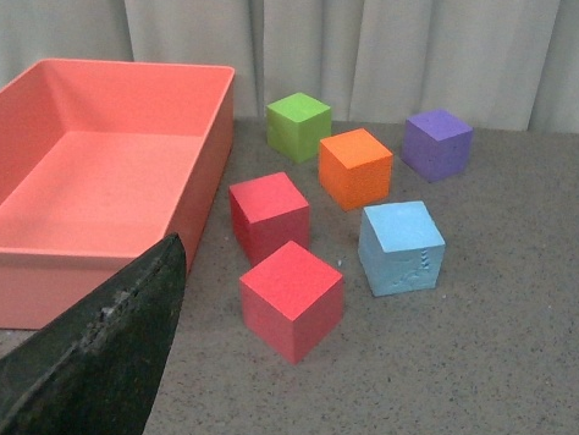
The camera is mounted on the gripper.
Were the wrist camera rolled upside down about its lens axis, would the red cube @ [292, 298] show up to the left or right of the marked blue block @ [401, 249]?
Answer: right
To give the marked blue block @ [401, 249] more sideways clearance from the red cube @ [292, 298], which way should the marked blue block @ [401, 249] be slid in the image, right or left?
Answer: right
